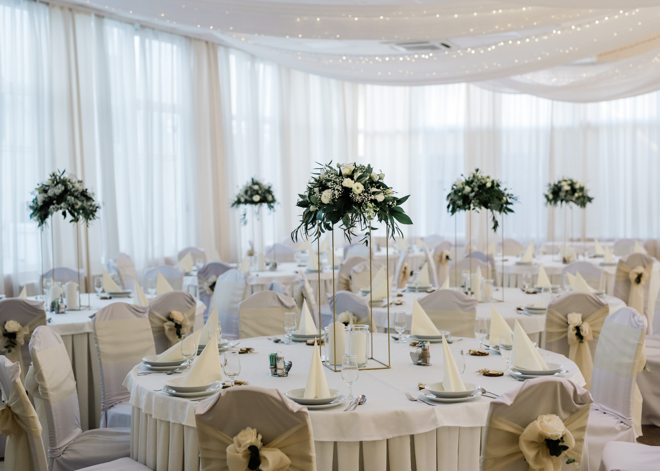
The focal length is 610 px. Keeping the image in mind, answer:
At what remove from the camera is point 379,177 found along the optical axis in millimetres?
2863

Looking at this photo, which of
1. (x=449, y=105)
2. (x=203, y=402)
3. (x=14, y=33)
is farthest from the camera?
(x=449, y=105)

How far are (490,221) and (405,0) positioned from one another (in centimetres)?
797

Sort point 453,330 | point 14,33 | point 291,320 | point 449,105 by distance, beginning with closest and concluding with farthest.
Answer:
point 291,320 → point 453,330 → point 14,33 → point 449,105

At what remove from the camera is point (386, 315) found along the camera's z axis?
4641 millimetres

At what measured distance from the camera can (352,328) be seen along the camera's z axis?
3084 mm

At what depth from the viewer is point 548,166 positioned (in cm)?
1244

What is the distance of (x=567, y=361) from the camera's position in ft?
10.4

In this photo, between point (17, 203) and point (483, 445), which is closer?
point (483, 445)

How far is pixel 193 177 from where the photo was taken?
980 centimetres

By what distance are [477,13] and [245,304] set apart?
260cm

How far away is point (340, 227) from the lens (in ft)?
9.63

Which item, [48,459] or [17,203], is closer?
[48,459]

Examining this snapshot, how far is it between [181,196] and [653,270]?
670 cm

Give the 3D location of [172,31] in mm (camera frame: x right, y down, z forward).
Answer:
(-2380, -3076, 9266)

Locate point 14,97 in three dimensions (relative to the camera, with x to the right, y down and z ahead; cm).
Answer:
(-377, -166, 736)

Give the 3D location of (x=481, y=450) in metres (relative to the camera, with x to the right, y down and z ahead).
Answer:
(0.54, 0.77, 2.20)

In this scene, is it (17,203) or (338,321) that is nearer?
(338,321)

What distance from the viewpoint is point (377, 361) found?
327 centimetres

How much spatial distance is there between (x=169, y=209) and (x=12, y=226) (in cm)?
254

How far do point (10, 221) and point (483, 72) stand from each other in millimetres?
5690

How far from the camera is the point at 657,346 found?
5.02 m

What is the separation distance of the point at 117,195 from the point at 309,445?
739cm
